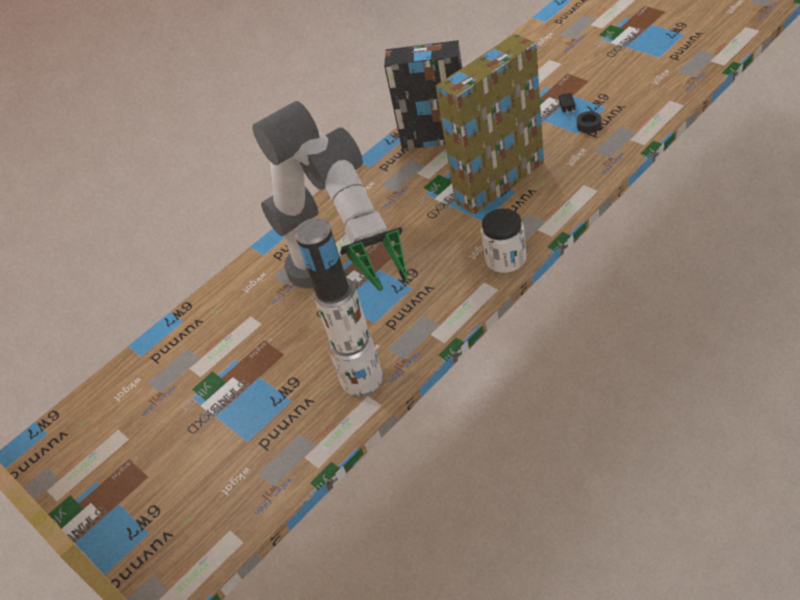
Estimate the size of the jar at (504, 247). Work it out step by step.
Actual size ≈ 11.4 cm
Edge pixels: (499, 209), (508, 271)
Apparent size = sqrt((508 - 499)^2 + (271 - 209)^2) = 63 px
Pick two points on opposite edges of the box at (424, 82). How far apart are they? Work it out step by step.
Actual size ≈ 22.0 cm
Edge pixels: (420, 45), (433, 145)
Apparent size = sqrt((433 - 420)^2 + (145 - 45)^2) = 101 px
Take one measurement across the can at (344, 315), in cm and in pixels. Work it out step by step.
Actual size ≈ 6.1 cm
Edge pixels: (324, 323), (361, 310)
Apparent size = sqrt((361 - 324)^2 + (323 - 310)^2) = 39 px
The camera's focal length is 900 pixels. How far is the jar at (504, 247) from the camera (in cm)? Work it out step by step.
Depth = focal length * actual size / apparent size = 900 * 11.4 / 63 = 162.9 cm
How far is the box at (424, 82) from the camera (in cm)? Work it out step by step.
Depth = focal length * actual size / apparent size = 900 * 22.0 / 101 = 196.0 cm
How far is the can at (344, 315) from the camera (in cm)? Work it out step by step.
Depth = focal length * actual size / apparent size = 900 * 6.1 / 39 = 140.8 cm
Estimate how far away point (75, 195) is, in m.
3.115
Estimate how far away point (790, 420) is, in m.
2.076
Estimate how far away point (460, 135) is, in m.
1.651
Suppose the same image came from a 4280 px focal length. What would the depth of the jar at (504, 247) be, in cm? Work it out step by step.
Depth = focal length * actual size / apparent size = 4280 * 11.4 / 63 = 774.5 cm
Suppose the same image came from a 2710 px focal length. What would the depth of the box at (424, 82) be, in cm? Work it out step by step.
Depth = focal length * actual size / apparent size = 2710 * 22.0 / 101 = 590.3 cm
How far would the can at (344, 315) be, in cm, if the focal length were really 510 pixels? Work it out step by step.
Depth = focal length * actual size / apparent size = 510 * 6.1 / 39 = 79.8 cm
